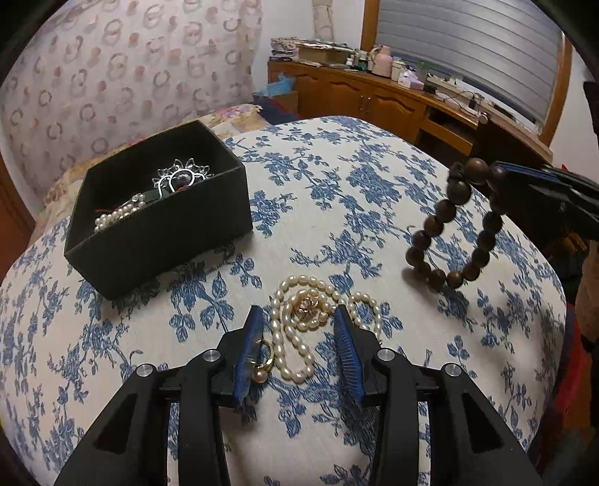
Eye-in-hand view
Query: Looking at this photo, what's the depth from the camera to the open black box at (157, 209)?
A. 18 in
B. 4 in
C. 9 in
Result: B
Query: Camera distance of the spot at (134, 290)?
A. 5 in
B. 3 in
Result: A
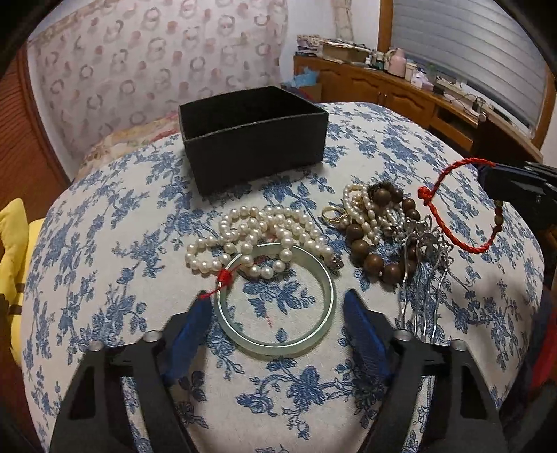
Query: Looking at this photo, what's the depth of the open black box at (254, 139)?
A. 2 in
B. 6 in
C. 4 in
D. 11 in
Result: B
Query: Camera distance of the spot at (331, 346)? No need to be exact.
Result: 4 in
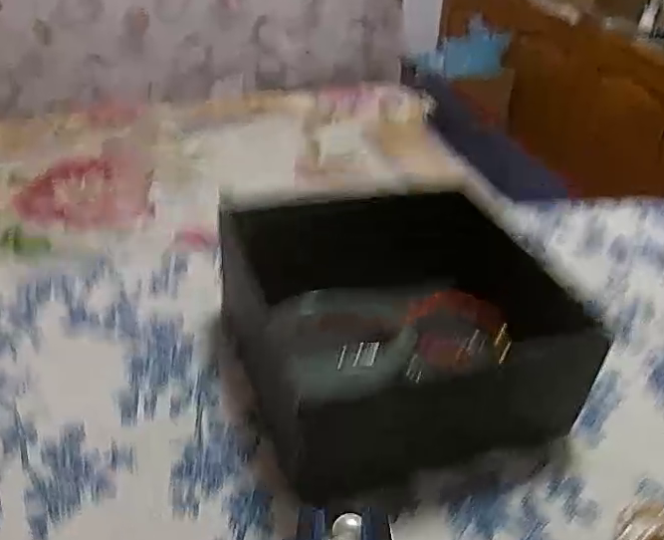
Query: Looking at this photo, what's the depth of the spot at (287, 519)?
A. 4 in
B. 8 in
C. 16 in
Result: B
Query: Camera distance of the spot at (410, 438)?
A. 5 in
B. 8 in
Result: B
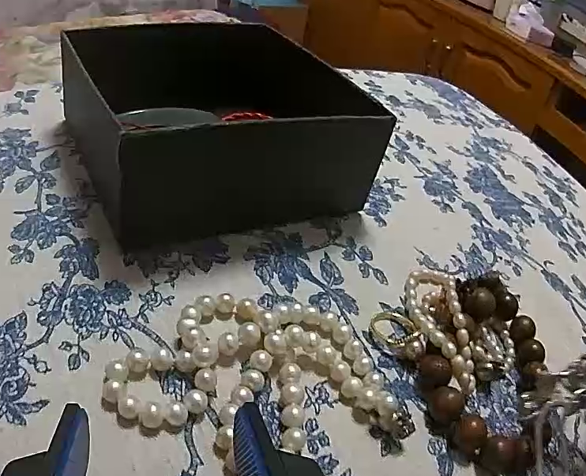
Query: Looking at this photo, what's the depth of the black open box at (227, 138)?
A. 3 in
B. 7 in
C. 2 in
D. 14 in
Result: B
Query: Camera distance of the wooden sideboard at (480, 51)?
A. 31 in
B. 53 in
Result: B
